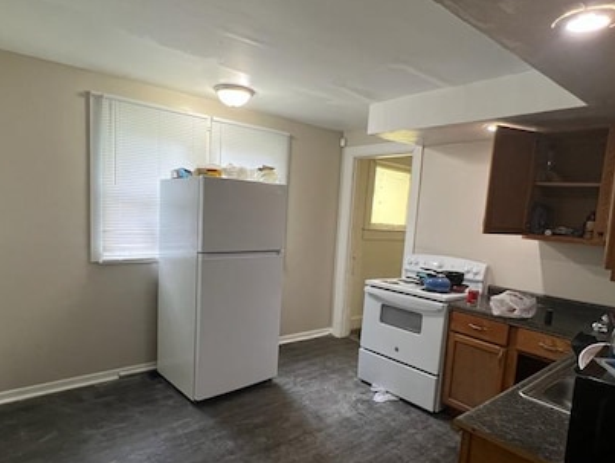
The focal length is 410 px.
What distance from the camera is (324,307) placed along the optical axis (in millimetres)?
4637

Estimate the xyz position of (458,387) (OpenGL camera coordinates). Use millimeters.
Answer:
(1034, -1077, -2791)

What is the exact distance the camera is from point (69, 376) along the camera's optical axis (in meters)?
2.93

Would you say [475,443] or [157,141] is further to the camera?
[157,141]

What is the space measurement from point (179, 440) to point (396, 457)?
1284mm

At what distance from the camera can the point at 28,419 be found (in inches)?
97.7

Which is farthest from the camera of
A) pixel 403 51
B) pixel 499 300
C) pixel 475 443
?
pixel 499 300

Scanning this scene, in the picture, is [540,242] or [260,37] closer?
[260,37]

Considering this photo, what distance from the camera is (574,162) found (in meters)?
2.93

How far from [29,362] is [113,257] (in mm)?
895

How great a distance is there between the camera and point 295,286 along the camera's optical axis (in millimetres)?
4335

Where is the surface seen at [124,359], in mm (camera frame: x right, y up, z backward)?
(-1447, -1022, -3194)

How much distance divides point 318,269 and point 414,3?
3.11m

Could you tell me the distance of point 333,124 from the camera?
4.21 m

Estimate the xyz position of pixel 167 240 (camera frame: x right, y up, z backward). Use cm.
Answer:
(-106, -8, -310)

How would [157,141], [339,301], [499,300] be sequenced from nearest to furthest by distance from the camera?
[499,300] < [157,141] < [339,301]

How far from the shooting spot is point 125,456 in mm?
2203

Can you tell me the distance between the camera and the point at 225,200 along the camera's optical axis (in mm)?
2819

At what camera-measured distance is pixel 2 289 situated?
264 centimetres

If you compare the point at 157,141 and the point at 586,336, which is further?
the point at 157,141

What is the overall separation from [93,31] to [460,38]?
1860 mm

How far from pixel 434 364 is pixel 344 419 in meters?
0.73

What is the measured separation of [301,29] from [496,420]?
72.4 inches
